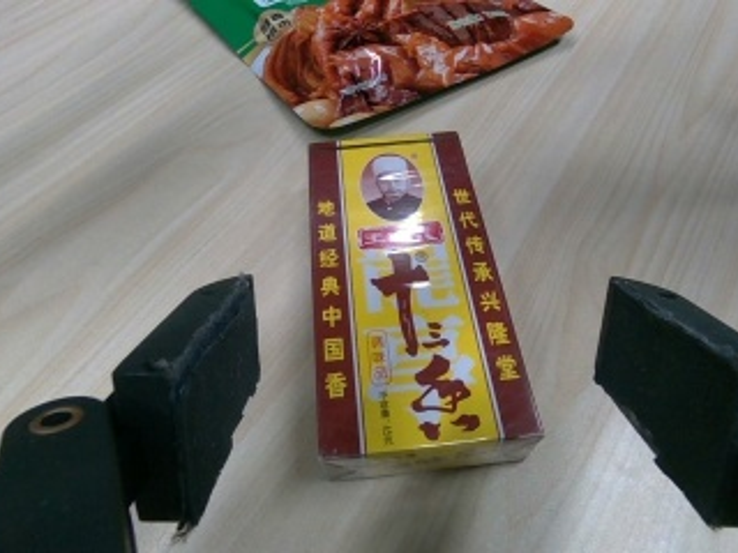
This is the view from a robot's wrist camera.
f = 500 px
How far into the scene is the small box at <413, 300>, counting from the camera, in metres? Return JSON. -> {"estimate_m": 0.150}
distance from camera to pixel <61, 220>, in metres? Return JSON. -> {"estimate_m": 0.204}
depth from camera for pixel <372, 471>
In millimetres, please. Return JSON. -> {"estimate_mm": 137}
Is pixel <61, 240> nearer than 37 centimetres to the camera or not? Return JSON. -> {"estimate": true}
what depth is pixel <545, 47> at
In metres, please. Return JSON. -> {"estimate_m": 0.267}
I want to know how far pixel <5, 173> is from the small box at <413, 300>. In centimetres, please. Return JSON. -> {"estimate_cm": 19.3}
